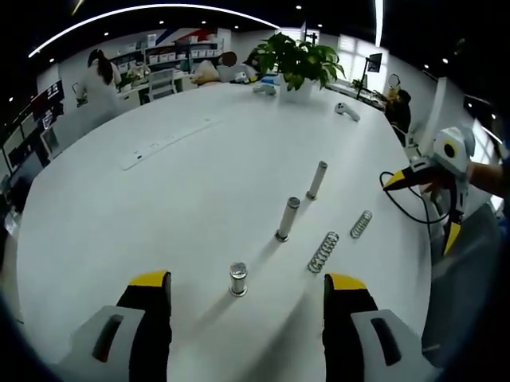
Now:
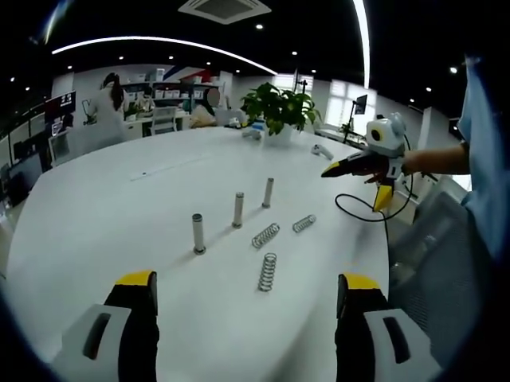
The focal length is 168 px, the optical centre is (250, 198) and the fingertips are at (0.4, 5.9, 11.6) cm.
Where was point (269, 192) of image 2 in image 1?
[319, 181]
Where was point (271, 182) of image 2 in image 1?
[323, 169]
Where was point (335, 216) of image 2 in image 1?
[387, 205]
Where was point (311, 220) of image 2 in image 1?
[367, 218]
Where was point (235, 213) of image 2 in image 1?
[283, 224]
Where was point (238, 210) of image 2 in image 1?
[288, 221]
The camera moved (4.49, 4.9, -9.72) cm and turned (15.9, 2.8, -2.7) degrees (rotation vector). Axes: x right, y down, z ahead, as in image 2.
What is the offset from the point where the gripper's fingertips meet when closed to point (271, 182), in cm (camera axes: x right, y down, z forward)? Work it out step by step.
Same point in image 1: (323, 169)
Lens distortion: too large to triangulate
Estimated depth: about 29.7 cm
Right of the camera = (x - centre x) * depth / focal length = (271 - 250) * 29.7 / 168 = 3.7 cm
Down from the camera = (y - centre y) * depth / focal length = (182 - 198) * 29.7 / 168 = -2.8 cm
From the fingertips = (right, down, depth) - fingertips = (3.7, -2.8, 29.7) - (0.4, 5.9, 11.6) = (3.3, -8.7, 18.1) cm
If I closed now, would that point be between the fingertips? no
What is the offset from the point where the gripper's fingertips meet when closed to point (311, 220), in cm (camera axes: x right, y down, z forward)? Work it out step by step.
Same point in image 1: (367, 218)
Lens distortion: large, but it has little effect on this depth
Corrected for the turn = (367, 218) rotated by (-15.9, -2.8, 2.7) degrees = (362, 272)
Parallax in y = 272 - 220 = 52 px
Pixels from centre = 272 - 198 = 74 px
Depth = (focal length * move down - pixels from centre * move ahead) / parallax = (168 * 4.9 - 74 * (-9.72)) / 52 = (823.2 - (-719.28)) / 52 = 1542.48 / 52 = 29.7 cm
Right of the camera: about 11.3 cm
Down from the camera: about 4.2 cm
From the fingertips = (right, down, depth) - fingertips = (11.3, 4.2, 29.7) - (0.4, 5.9, 11.6) = (10.9, -1.7, 18.1) cm
If I closed now, would that point be between the fingertips? no
